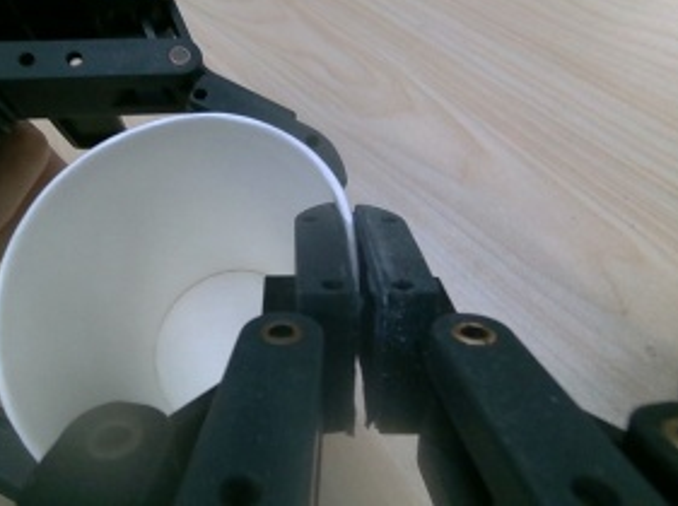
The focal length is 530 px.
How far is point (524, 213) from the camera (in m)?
0.216
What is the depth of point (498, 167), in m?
0.233
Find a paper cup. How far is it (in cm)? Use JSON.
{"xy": [150, 239], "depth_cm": 11.8}
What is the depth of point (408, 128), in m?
0.260
